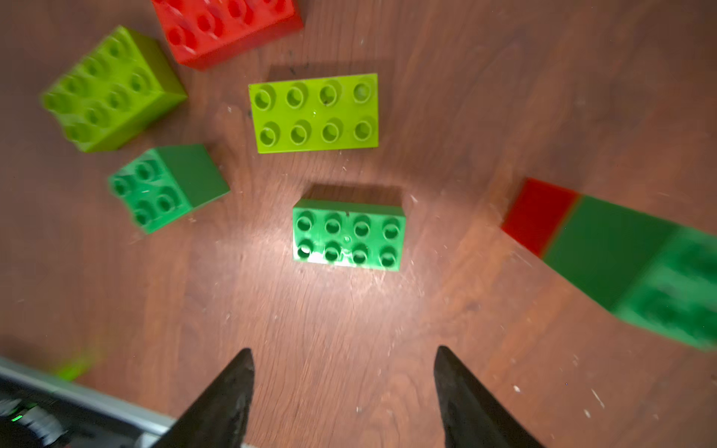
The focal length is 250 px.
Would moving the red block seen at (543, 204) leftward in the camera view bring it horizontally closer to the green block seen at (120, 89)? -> Yes
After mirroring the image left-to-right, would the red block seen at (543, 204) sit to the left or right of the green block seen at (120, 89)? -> Left
